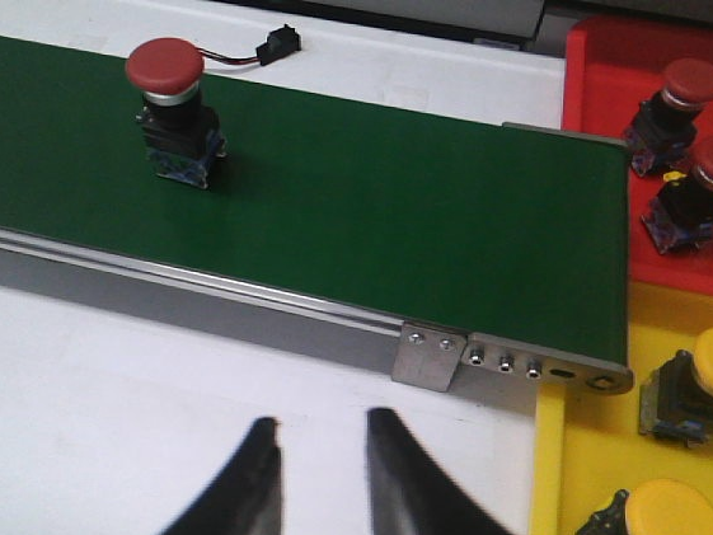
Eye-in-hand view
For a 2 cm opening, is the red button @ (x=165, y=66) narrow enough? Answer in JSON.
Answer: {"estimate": false}
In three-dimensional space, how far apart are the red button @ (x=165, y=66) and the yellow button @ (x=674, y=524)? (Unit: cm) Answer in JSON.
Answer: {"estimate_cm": 30.4}
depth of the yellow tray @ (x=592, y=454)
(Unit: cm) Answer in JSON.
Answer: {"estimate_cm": 34.8}
